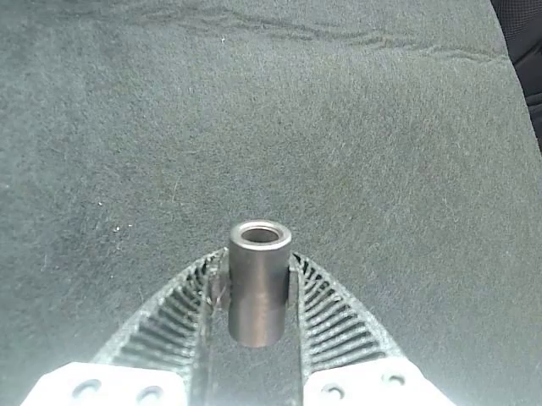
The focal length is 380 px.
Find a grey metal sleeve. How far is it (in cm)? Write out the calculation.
Position in the image: (260, 283)
Edge pixels: (254, 347), (261, 219)
Span in the image = sqrt((261 - 254)**2 + (347 - 219)**2) = 128 px
True span ~ 4.2 cm
Distance from the camera = focal length * true span / span in the image = 380 * 4.2 / 128 = 12.5 cm
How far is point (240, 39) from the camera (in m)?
0.24
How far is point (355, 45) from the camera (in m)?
0.30
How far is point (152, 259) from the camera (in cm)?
17.9
